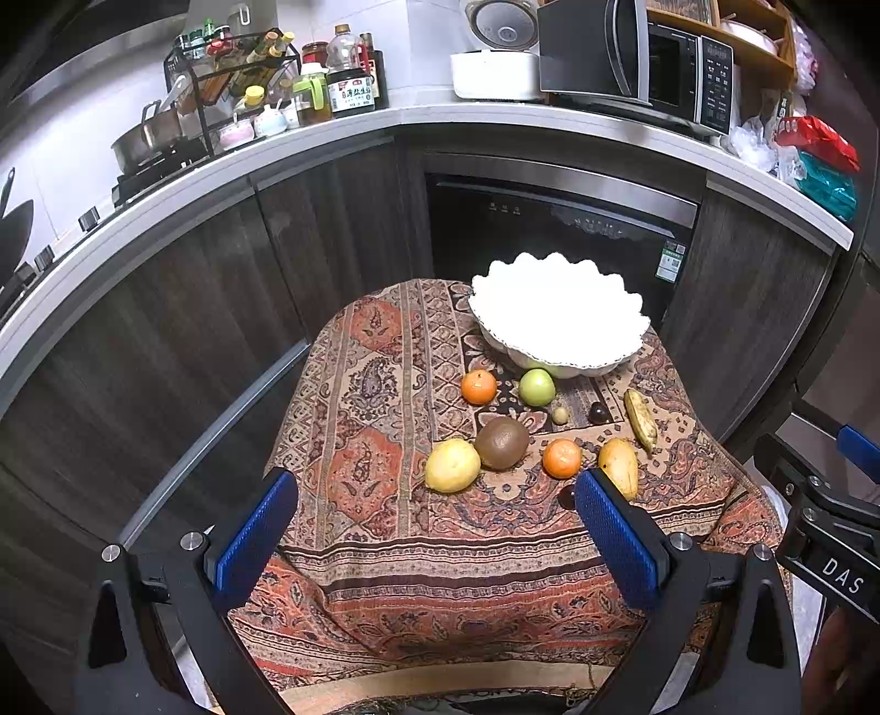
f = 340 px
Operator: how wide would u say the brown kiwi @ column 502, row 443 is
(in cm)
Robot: ~6 centimeters
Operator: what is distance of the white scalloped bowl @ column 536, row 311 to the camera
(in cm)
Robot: ~56 centimeters
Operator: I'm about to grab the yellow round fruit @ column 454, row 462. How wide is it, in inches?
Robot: ~2 inches
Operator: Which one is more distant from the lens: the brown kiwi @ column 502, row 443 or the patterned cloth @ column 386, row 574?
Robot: the brown kiwi
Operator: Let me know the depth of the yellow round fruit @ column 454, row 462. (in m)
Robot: ~0.34 meters
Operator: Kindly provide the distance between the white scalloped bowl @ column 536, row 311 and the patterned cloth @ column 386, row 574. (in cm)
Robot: ~47 centimeters
